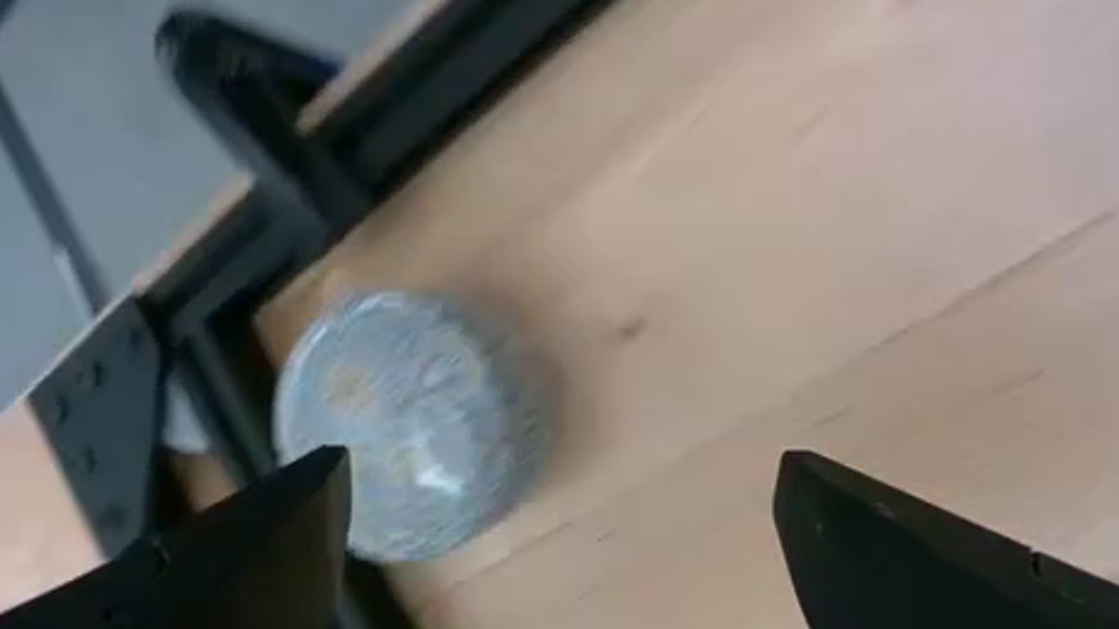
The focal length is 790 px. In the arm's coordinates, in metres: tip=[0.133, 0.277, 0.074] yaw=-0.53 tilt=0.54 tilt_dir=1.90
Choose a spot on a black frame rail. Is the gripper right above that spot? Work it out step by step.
Black frame rail: at (331, 168)
Going straight down, the gripper lands at: (681, 424)
Offset right in the picture ≈ -0.083 m
Offset up in the picture ≈ 0.064 m
Picture right, in the arm's axes = (cos(yaw), sin(yaw)) = (cos(-0.53), sin(-0.53)) = (0.863, -0.506)
Picture up, in the arm's axes = (-sin(yaw), cos(yaw)) = (0.506, 0.863)
Move = offset right · picture right + offset up · picture up = -0.083 · (0.863, -0.506) + 0.064 · (0.506, 0.863) = (-0.039, 0.097) m
Target = tip + move = (0.133, 0.277) + (-0.039, 0.097) = (0.094, 0.374) m
Length of the move = √((-0.039)² + 0.097²) = 0.105 m
Lined up (within 0.02 m)? 0.105 ≥ 0.02, so no
